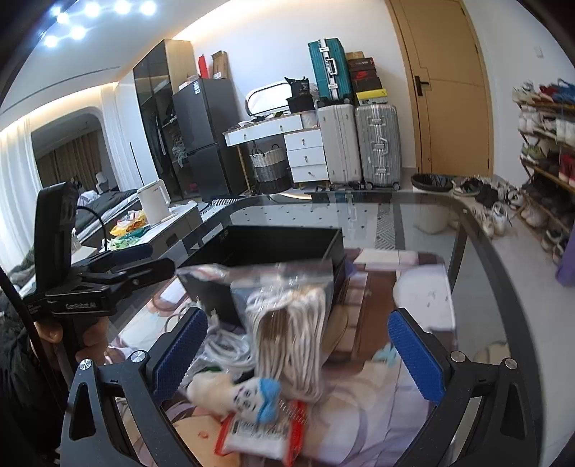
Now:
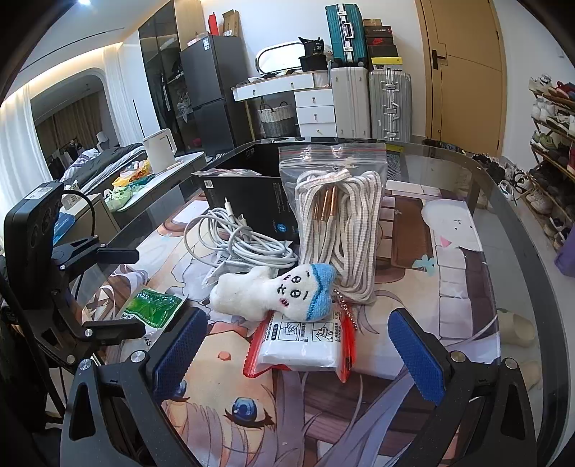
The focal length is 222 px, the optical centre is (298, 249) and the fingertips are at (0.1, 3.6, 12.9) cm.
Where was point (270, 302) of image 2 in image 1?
[230, 407]
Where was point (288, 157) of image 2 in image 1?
[238, 277]
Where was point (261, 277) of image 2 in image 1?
[223, 384]
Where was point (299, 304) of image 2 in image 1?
[250, 413]
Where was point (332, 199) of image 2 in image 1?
[278, 321]
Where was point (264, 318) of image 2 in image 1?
[228, 414]
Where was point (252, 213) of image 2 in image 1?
[222, 308]
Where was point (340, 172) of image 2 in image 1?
[284, 295]
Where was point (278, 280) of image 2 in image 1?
[235, 390]
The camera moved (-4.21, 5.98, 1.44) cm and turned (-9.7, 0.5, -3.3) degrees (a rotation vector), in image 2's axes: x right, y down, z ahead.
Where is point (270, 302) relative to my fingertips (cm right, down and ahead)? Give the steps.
Same point in image 1: (230, 407)
Lens distortion: too large to triangulate
Depth ≈ 13.6 cm
Right of the camera ≈ -1.7 cm
Down from the camera ≈ 3.4 cm
Offset = (right, down, depth) - fingertips = (-1.7, 3.4, 13.6) - (0.1, 3.6, 12.9) = (-1.8, -0.2, 0.7) cm
Between the fingers? maybe
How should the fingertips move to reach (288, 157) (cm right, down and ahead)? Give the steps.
Same point in image 1: (238, 277)
Lens distortion: too large to triangulate
Depth ≈ 15.7 cm
Right of the camera ≈ -0.8 cm
Down from the camera ≈ -6.9 cm
Offset = (right, down, depth) - fingertips = (-0.8, -6.9, 15.7) - (0.1, 3.6, 12.9) = (-0.9, -10.5, 2.8) cm
Between the fingers? no
